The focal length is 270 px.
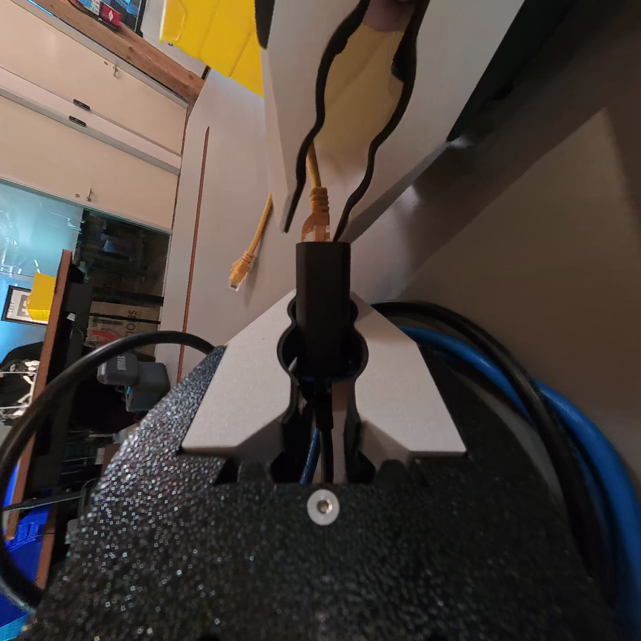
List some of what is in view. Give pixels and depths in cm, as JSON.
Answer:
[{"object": "small black switch", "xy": [322, 277], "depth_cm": 10.0}, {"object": "yellow bin", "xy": [211, 31], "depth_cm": 20.4}, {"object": "yellow ethernet plug", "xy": [317, 222], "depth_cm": 12.3}, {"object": "grey table", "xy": [222, 194], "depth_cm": 36.8}]

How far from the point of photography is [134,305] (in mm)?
3441

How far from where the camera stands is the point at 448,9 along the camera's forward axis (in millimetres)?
79

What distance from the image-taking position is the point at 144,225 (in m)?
3.524

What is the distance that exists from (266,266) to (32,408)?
0.594 feet

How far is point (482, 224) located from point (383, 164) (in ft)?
0.160

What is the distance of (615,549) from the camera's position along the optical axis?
7.0cm

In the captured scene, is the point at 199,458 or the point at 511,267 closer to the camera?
the point at 199,458

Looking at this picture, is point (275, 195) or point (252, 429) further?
point (275, 195)

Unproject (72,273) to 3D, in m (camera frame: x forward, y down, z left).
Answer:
(1.340, -0.235, 1.237)

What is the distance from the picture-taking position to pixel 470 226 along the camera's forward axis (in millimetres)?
116

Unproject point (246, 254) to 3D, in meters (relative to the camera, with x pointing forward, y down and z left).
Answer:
(0.257, -0.063, 0.071)

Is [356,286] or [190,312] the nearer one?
[356,286]

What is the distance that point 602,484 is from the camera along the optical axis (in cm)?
7.3

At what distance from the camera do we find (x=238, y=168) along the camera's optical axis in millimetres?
336

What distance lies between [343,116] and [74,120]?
15.242 feet

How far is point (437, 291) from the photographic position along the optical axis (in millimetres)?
123

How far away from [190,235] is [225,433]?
0.475 meters
